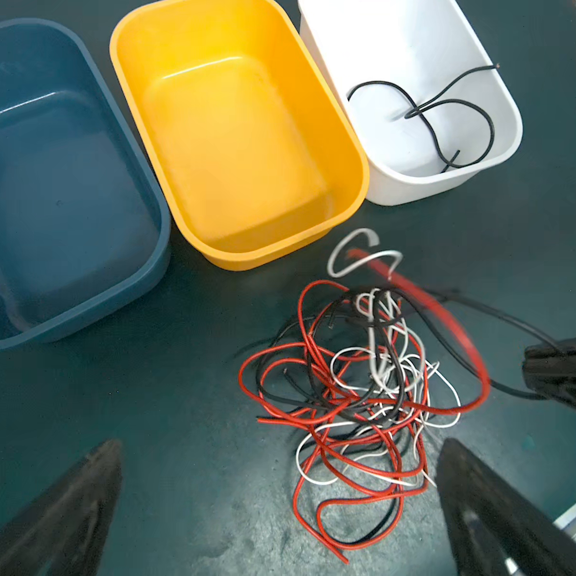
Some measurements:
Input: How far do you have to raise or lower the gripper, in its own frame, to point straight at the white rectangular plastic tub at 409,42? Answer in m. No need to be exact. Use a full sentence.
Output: For the arm to point straight at the white rectangular plastic tub at 409,42, its up/down shift in the gripper frame is 0.15 m up.
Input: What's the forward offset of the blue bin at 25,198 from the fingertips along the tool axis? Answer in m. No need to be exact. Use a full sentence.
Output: Measured along the approach axis, the fingertips are short of the blue bin at 25,198 by 0.23 m.
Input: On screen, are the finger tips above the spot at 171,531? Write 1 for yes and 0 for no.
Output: 1.
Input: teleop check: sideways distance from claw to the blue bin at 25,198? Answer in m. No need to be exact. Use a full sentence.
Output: The left/right displacement of the blue bin at 25,198 relative to the tool tip is 0.23 m left.
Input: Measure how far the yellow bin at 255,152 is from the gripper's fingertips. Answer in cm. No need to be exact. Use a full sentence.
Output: Measured at the fingertips, my distance to the yellow bin at 255,152 is 29 cm.
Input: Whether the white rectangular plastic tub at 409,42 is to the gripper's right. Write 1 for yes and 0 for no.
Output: 1
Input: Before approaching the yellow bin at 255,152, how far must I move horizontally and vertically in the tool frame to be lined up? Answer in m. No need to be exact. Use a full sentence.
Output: The sideways and vertical offset from the gripper's axis to the yellow bin at 255,152 is 0.02 m left and 0.05 m up.
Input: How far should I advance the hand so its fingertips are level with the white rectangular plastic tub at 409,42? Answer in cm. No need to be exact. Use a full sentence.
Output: To be level with the white rectangular plastic tub at 409,42, the gripper must still advance 39 cm.
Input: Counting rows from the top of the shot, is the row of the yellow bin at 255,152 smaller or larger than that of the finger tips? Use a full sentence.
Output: The row number is smaller for the yellow bin at 255,152.
